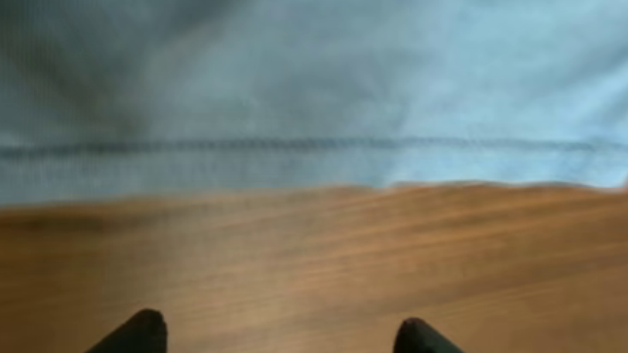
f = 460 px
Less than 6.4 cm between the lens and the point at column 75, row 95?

no

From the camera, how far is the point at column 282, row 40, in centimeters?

10.4 cm

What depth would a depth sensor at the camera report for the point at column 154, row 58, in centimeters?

9.9 cm

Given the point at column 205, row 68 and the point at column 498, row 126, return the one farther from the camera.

the point at column 498, row 126

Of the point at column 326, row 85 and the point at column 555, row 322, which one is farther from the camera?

the point at column 555, row 322

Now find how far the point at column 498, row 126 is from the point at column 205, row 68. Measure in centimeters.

8.3 cm

